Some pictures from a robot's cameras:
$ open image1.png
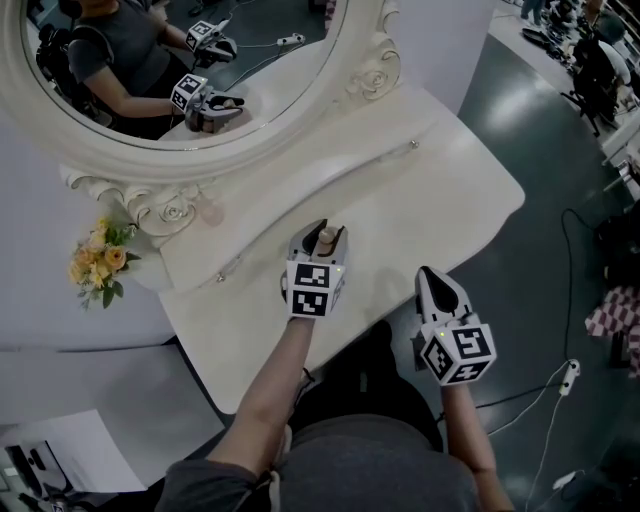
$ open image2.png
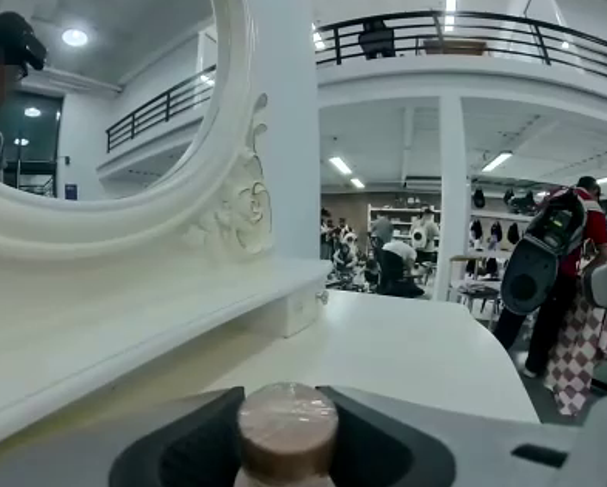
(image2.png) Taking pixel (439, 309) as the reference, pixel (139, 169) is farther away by 3.60 m.
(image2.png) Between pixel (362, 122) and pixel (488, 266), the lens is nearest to pixel (488, 266).
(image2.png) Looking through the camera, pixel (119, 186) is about 4.25 m away.
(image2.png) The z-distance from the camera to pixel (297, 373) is 0.23 m.
